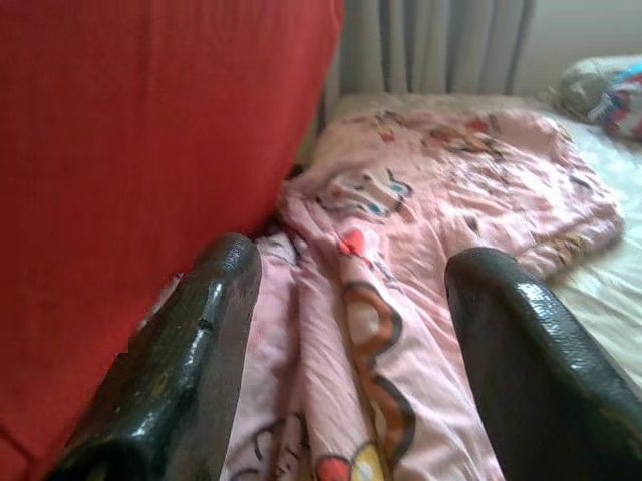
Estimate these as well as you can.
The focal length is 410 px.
How much is the distance from point (242, 346) to point (314, 170)?
[1] 356 mm [2] 729 mm
2
Quick one: depth of point (314, 170)?
[1] 1760 mm [2] 1188 mm [3] 802 mm
3
What distance is there between point (138, 123) and point (439, 118)?
[1] 1757 mm [2] 505 mm [3] 942 mm [4] 3276 mm
3
Along the optical axis, what's the offset from point (138, 123) to point (148, 214)?
[1] 12 mm [2] 51 mm [3] 108 mm [4] 25 mm
2
